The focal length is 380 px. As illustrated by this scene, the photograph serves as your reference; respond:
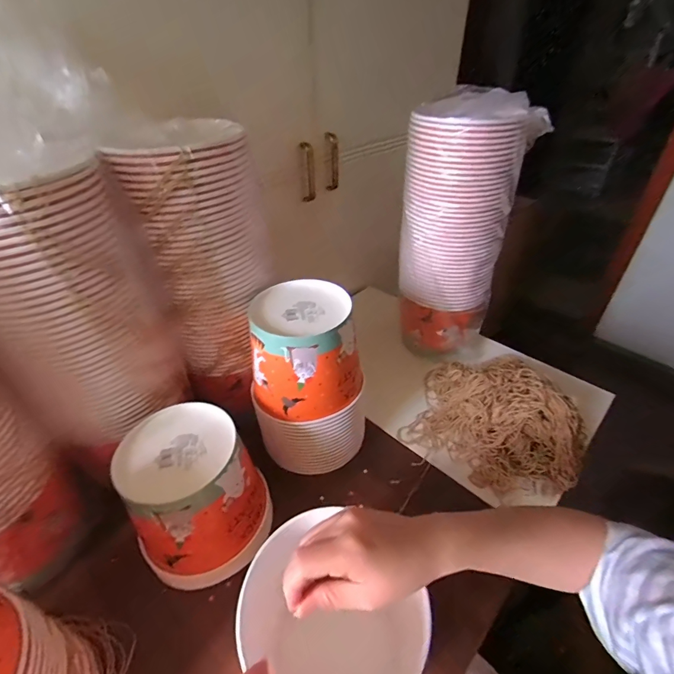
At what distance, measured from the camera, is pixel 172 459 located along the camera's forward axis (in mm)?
422

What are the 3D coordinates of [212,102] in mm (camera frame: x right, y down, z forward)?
(-247, -466, 755)

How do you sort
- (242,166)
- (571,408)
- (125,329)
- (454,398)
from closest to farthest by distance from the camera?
(125,329) → (242,166) → (571,408) → (454,398)

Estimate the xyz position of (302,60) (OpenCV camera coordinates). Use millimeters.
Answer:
(-57, -465, 638)

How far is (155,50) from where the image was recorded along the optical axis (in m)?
0.75

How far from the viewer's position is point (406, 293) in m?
0.71

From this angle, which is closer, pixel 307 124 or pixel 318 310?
pixel 318 310

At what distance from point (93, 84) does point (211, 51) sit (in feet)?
1.40

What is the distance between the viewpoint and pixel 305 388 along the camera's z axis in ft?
1.57

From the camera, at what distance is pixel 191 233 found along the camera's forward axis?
42.2 cm

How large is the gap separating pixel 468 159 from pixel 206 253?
38.0 centimetres

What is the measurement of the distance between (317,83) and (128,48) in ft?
1.38

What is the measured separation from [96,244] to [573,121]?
2.008 ft

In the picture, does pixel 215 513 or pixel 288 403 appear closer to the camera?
pixel 215 513

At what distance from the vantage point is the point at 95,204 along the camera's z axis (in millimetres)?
355

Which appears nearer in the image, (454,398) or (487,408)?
(487,408)

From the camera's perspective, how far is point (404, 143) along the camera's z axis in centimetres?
61.8

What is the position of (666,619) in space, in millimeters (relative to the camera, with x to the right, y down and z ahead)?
(232, 199, 267)

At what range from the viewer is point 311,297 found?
513 mm

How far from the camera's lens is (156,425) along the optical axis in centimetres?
44.9

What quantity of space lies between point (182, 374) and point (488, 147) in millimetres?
519

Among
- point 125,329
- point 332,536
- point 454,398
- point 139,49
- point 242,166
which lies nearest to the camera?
point 332,536

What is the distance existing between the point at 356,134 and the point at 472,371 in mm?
475
